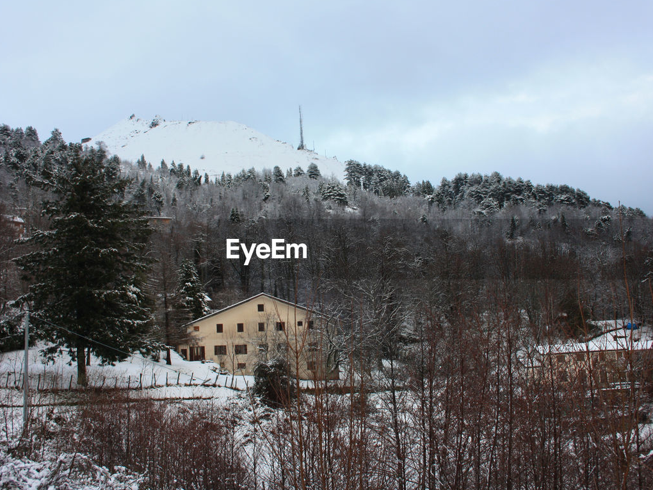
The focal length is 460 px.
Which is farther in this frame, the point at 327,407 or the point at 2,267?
the point at 2,267

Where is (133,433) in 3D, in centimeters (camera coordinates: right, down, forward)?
(-678, 662, 1629)

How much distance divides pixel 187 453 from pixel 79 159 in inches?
683

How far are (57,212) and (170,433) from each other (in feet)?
47.9

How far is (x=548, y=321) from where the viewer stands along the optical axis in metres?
8.70

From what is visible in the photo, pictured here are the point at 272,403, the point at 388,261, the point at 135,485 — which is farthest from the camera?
the point at 388,261

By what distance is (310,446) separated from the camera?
27.5ft

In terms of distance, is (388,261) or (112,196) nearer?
(112,196)

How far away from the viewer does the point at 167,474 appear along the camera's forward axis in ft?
46.8

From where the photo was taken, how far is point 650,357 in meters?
6.03

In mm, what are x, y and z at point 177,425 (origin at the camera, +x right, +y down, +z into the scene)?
(-5144, 6220, 15943)

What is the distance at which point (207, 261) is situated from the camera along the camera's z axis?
59.1 meters

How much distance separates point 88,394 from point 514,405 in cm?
1743

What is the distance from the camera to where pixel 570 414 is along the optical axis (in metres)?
9.42

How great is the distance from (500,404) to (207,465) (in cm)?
935

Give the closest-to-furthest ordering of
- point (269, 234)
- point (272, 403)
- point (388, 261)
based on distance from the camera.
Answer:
point (272, 403), point (388, 261), point (269, 234)

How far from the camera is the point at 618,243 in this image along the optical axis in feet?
165

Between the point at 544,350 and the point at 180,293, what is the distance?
33.1 metres

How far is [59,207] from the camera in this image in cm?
2424

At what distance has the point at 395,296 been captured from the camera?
38.0 m

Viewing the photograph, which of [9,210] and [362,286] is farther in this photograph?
[9,210]

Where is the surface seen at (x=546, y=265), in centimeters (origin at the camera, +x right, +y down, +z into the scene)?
(1922, 181, 4038)

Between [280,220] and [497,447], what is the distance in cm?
5985
